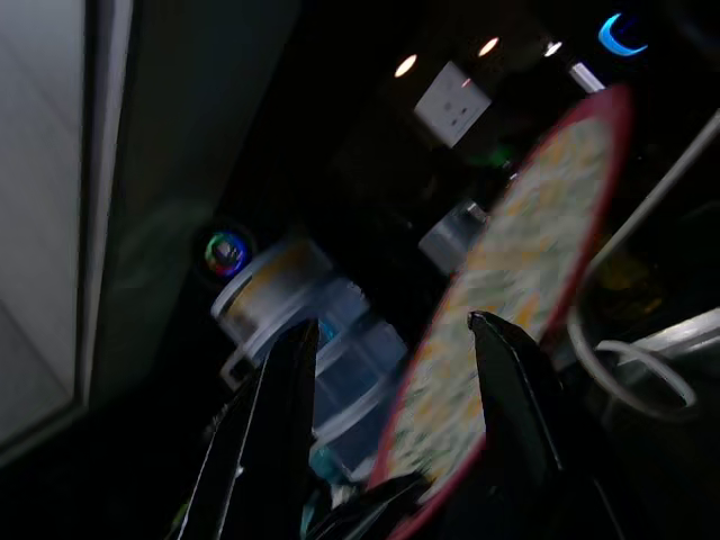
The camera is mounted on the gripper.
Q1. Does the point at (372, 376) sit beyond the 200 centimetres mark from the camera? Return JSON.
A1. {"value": false}

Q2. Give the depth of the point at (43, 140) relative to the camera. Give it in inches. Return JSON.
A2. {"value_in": 23.4}

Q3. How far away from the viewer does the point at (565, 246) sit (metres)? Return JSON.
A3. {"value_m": 0.185}

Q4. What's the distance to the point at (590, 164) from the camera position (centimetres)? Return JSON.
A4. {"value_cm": 19.9}

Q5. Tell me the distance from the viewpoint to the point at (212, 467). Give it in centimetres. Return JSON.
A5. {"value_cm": 6.7}

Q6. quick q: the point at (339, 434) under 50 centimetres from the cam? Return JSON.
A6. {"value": false}

